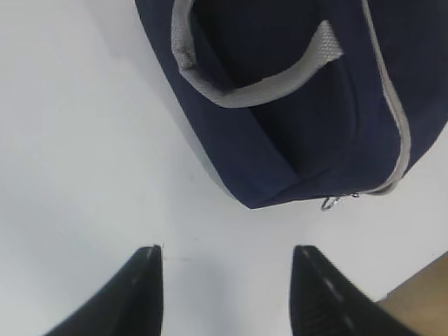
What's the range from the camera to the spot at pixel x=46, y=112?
353 millimeters
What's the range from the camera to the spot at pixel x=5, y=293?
331 millimeters
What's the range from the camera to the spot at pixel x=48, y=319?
334 millimeters
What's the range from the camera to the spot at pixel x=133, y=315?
86 millimeters
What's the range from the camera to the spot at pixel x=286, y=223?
383 millimeters
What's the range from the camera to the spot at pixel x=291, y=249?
381 millimeters
